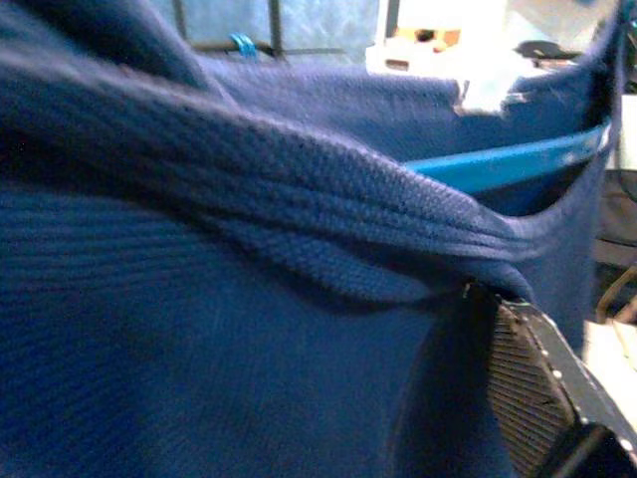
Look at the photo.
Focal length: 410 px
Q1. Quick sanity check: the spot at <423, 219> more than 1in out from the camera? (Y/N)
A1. Y

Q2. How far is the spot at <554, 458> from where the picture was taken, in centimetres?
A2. 6.2

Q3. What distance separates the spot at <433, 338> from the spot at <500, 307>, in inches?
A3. 0.8

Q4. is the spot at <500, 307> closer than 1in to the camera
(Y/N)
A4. N

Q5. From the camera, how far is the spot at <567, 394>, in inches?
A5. 2.4

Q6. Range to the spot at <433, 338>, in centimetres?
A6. 9.3

